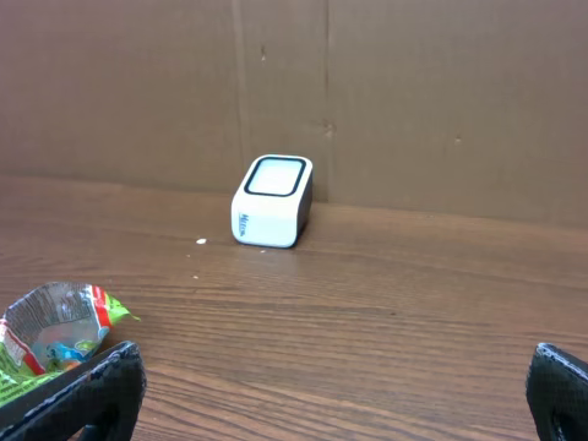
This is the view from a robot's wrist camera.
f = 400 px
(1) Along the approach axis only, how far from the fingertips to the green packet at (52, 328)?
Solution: 17.0 centimeters
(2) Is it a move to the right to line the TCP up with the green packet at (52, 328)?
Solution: no
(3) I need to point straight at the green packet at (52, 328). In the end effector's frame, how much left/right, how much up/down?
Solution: 22.1 centimeters to the left, 13.5 centimeters down
